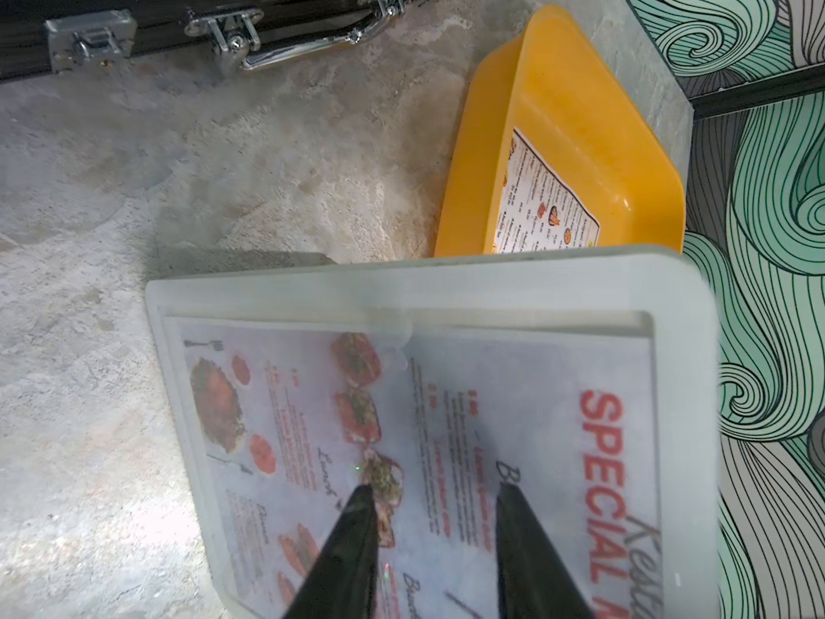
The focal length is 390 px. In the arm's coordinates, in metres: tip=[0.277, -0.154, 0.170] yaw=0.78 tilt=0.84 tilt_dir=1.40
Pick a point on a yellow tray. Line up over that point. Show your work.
Yellow tray: at (545, 90)
Going straight down, the gripper lands at: (323, 427)
Error right in the picture ≈ 0.261 m
Error up in the picture ≈ 0.209 m
Picture right, in the arm's axes = (cos(yaw), sin(yaw)) = (cos(0.78), sin(0.78)) = (0.711, 0.703)
Picture up, in the arm's axes = (-sin(yaw), cos(yaw)) = (-0.703, 0.711)
Move = error right × picture right + error up × picture up = 0.261 × (0.711, 0.703) + 0.209 × (-0.703, 0.711) = (0.039, 0.332) m
Goal = tip + move = (0.277, -0.154) + (0.039, 0.332) = (0.316, 0.178) m
Length of the move = √(0.039² + 0.332²) = 0.334 m
Lined up already (within 0.02 m)? 0.334 ≥ 0.02, so no
